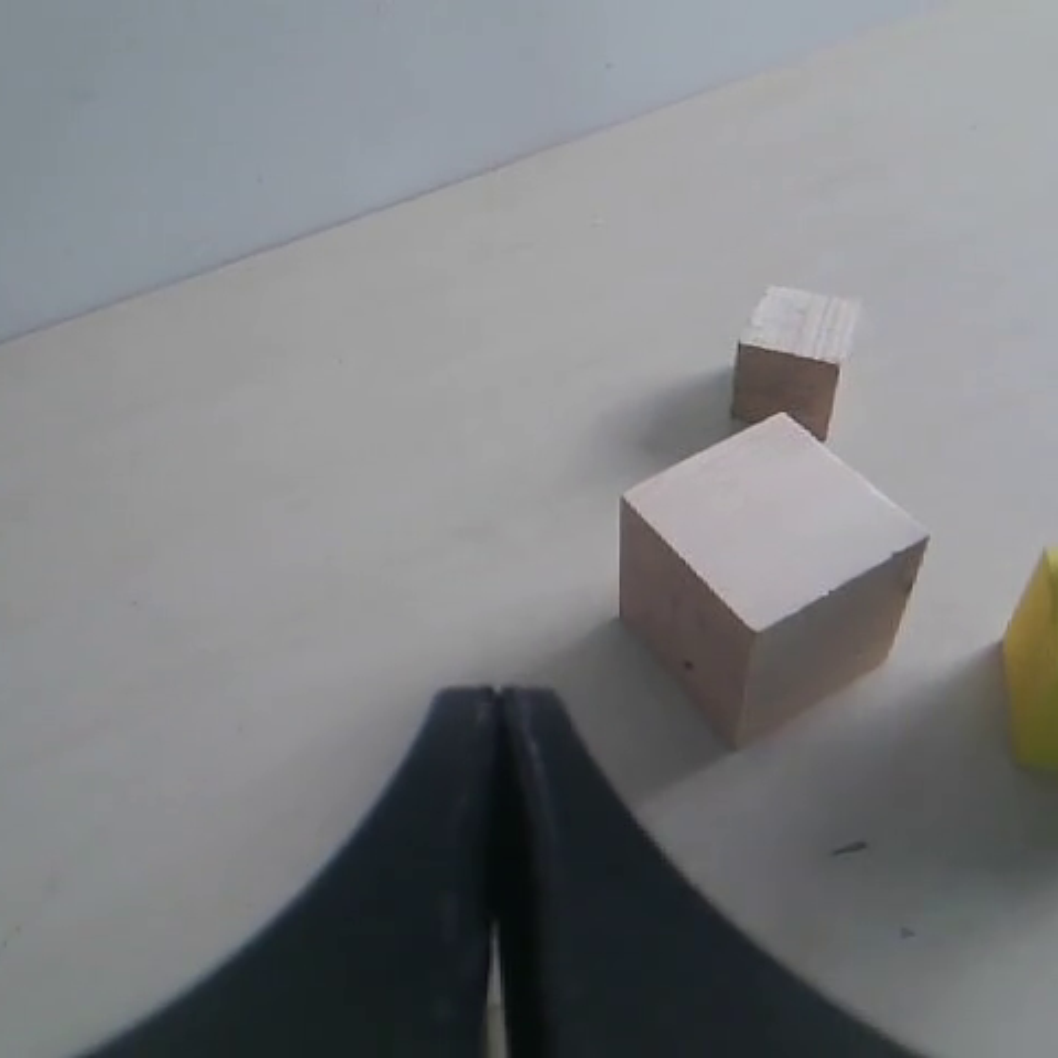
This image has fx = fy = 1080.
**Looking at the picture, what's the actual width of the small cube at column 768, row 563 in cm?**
10.7

